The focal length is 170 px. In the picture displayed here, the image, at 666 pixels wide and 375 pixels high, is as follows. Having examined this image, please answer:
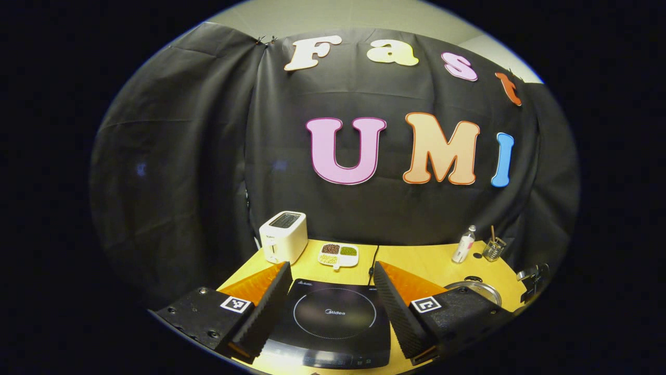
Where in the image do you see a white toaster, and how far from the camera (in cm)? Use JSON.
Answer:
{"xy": [283, 237], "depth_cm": 49.2}

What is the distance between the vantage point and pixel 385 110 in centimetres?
56.0

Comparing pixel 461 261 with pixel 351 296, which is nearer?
pixel 351 296

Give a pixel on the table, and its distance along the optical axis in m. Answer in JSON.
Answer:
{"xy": [426, 263], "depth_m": 0.551}

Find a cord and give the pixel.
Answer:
(370, 272)

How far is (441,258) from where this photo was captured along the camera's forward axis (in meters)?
0.572

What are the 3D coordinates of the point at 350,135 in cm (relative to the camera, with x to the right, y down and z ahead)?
(6.9, -24.5, 61.7)

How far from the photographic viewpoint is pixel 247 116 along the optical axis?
70.5 centimetres

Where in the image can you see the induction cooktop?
[333, 323]

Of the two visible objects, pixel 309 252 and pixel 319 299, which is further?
pixel 309 252

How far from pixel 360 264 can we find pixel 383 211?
26.0 centimetres

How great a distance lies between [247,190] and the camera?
77.9 cm

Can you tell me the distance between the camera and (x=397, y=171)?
610 mm

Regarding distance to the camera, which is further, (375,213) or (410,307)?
(375,213)

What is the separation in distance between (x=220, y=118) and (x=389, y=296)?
0.878 meters

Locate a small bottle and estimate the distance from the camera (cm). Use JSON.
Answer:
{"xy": [464, 245], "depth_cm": 46.4}

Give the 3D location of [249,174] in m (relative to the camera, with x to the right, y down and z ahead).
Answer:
(-0.420, -0.095, 0.756)

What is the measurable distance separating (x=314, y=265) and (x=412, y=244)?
17.51 inches

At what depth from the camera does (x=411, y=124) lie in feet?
1.799

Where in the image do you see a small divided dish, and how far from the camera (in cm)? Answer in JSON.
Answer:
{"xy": [339, 254], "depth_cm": 60.6}

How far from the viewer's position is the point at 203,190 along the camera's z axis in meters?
0.580

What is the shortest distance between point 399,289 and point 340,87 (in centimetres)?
75.1

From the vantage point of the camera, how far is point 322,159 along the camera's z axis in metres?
0.660
